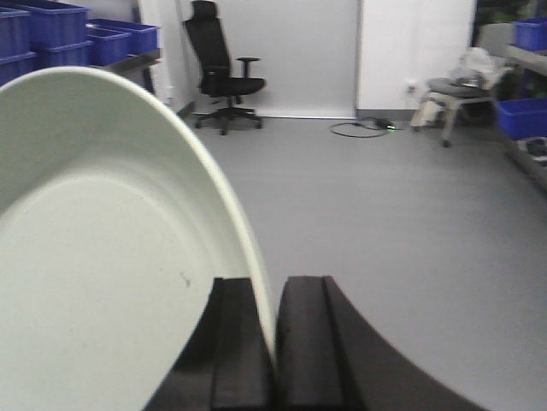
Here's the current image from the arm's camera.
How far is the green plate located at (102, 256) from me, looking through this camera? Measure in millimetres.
approx. 165 millimetres
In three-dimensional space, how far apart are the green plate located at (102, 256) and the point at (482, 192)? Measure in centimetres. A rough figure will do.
approx. 261 centimetres
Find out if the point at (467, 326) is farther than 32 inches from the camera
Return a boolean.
true
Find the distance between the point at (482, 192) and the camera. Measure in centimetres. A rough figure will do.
approx. 245 centimetres
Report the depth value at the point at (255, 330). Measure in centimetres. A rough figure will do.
approx. 9 centimetres
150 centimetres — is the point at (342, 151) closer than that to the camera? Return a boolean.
false
